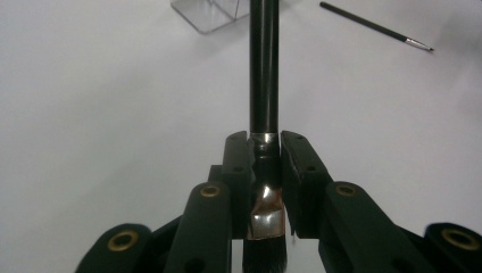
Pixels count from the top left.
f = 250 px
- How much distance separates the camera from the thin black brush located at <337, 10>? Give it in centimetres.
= 30.2
